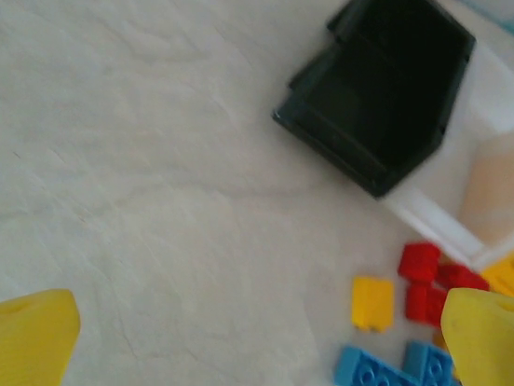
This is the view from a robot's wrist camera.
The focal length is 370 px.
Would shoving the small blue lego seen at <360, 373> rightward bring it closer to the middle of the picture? no
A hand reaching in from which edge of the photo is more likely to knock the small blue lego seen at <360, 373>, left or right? right
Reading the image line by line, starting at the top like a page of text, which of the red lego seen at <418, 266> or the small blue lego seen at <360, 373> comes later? the small blue lego
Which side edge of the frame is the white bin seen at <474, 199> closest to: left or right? right
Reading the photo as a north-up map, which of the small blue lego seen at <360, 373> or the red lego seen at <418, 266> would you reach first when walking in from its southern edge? the small blue lego
